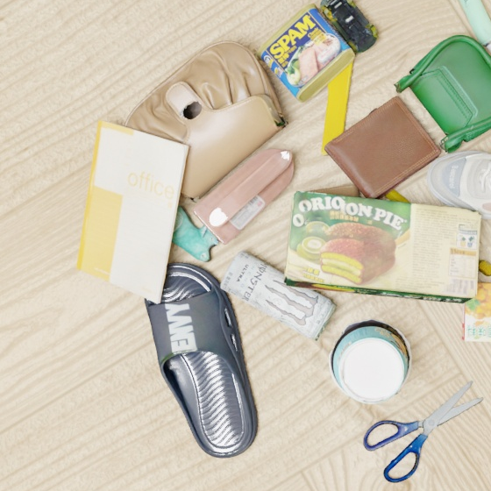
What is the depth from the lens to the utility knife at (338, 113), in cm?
108.1
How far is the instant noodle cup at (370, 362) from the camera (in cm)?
100.9
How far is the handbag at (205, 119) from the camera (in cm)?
104.0
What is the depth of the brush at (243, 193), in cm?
104.1
